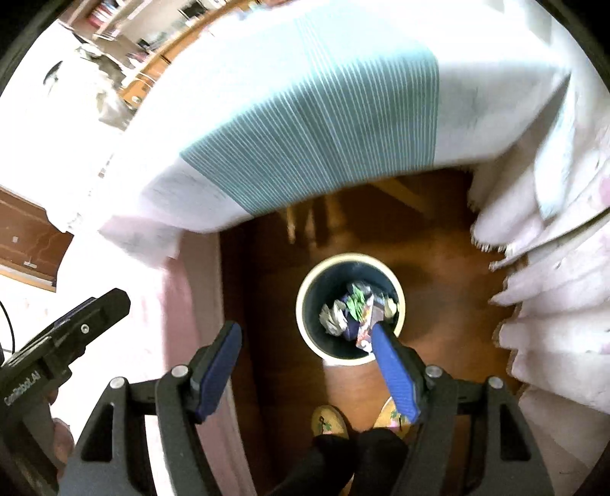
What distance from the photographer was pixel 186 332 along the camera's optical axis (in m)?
0.423

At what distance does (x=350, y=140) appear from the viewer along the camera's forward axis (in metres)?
0.176

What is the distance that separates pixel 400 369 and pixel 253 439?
2.598 feet

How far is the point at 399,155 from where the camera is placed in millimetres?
196

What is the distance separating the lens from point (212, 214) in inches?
10.39

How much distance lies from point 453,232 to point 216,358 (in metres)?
0.756

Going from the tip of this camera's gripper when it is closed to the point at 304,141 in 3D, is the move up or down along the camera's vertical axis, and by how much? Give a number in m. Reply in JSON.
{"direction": "up", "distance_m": 0.137}

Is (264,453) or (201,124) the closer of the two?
(201,124)

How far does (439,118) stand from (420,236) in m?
0.586

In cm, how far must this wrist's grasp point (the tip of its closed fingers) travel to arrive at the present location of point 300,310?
39.5

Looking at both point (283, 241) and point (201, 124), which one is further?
point (283, 241)

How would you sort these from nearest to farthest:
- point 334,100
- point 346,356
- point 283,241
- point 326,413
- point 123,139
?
1. point 334,100
2. point 123,139
3. point 346,356
4. point 326,413
5. point 283,241

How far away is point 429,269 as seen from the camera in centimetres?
64.4

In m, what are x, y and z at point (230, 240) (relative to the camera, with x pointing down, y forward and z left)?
(-0.073, 0.759, 0.254)

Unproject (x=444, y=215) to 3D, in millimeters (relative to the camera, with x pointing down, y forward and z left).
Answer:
(-152, 653, -451)

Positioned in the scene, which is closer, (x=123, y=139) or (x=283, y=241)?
(x=123, y=139)

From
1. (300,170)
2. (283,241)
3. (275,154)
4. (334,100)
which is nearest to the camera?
(334,100)

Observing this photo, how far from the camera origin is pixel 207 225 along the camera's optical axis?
285 mm

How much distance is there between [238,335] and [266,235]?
0.807 m

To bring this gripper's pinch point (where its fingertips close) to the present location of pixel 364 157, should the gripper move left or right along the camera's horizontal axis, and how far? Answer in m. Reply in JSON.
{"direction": "right", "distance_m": 0.053}

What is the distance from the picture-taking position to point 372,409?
603 mm

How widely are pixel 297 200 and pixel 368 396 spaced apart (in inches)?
25.19

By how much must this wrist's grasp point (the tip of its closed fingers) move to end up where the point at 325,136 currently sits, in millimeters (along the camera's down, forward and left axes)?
(-140, 43, -15)

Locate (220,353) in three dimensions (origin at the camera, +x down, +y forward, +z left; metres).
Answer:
(0.038, 0.089, 0.036)

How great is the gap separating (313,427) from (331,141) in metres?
0.773

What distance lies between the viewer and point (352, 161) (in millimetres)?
204

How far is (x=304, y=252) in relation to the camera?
820 mm
